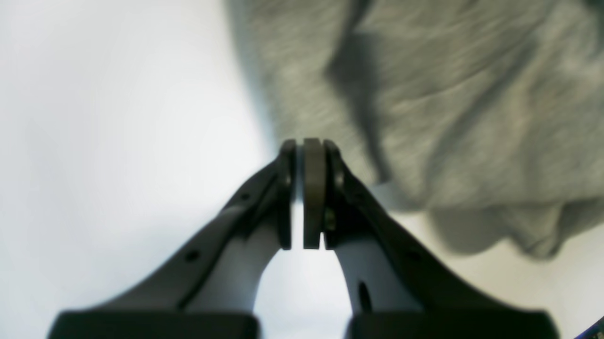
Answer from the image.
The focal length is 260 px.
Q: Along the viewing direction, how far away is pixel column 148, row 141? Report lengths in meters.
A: 0.157 meters.
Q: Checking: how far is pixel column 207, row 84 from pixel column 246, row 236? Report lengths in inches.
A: 4.3 inches.
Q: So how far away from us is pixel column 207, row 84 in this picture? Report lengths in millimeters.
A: 148 millimeters.
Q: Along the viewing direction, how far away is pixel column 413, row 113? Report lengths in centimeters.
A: 15.1 centimeters.
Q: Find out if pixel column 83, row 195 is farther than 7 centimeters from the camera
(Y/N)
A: Y.
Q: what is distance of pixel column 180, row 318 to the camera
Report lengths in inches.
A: 1.6 inches.
